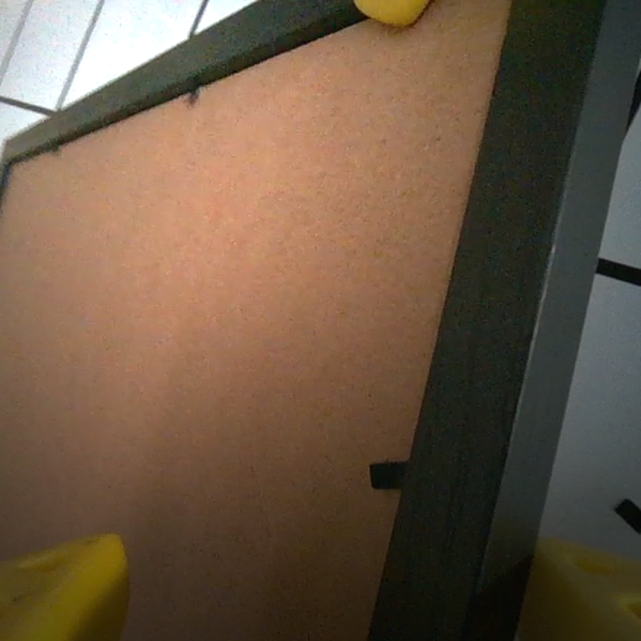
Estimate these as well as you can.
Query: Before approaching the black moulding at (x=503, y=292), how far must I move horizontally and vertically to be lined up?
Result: 2.6 centimeters to the right, then 4.3 centimeters up
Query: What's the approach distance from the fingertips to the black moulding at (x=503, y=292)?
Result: 1.0 centimeters
